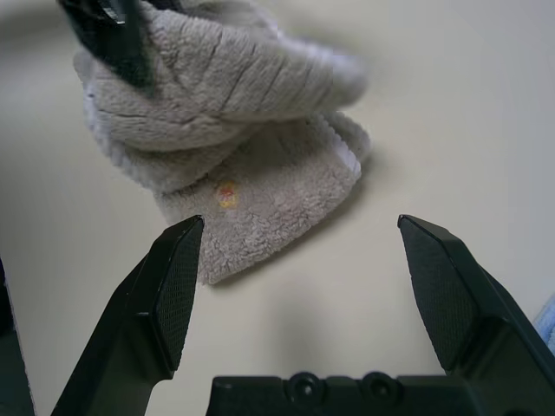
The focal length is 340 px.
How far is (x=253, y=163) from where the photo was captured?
0.223 meters

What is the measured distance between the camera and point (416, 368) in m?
0.198

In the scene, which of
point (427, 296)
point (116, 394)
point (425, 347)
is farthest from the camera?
point (425, 347)

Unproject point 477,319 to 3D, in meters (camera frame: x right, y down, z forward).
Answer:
(0.047, 0.026, 0.077)

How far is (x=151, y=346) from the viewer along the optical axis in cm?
8.2

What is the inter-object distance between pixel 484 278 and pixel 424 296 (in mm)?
25

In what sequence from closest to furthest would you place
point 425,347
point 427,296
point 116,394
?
1. point 116,394
2. point 427,296
3. point 425,347

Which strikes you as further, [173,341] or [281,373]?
[281,373]

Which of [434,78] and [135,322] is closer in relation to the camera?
[135,322]

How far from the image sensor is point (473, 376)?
0.278 ft

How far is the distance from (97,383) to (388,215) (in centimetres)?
20.0

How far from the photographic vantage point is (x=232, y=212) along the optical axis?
0.720ft

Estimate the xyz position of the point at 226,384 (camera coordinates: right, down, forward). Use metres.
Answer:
(-0.008, 0.032, 0.062)

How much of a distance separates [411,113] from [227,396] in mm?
236

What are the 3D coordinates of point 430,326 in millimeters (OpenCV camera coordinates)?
(47, 35, 101)

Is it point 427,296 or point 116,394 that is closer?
point 116,394

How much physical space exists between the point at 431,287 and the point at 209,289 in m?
0.152

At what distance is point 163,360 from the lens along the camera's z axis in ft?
0.281

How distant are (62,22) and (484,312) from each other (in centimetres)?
38.6

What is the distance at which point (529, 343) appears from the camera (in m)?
0.069

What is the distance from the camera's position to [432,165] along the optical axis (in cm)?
23.3

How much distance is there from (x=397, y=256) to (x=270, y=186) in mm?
94

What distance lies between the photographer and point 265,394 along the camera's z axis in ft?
0.197
